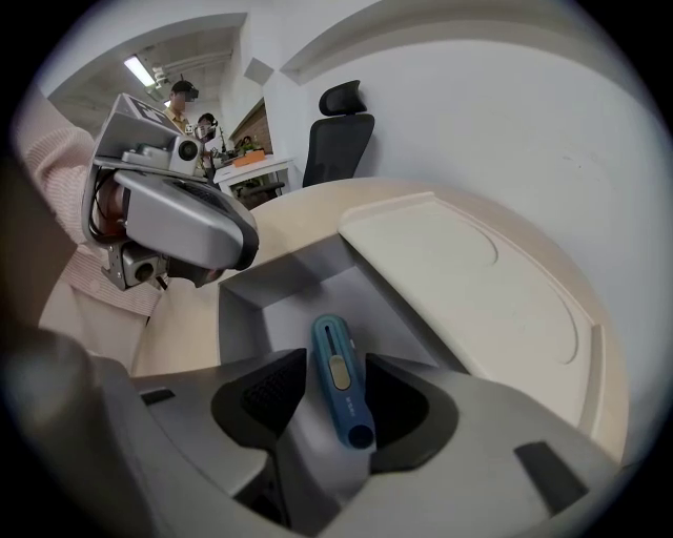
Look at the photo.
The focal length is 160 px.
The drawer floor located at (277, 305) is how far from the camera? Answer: 6.3 inches
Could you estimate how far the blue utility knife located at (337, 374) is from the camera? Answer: 3.6 inches
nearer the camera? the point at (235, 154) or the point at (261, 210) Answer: The point at (261, 210)
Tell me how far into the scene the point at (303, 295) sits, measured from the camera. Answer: 6.6 inches
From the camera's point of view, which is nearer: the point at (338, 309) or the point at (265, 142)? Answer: The point at (338, 309)
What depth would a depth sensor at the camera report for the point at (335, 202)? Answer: 14.7 inches
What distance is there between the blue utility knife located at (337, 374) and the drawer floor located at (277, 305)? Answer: 3.9 inches
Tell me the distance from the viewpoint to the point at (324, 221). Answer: 12.1 inches
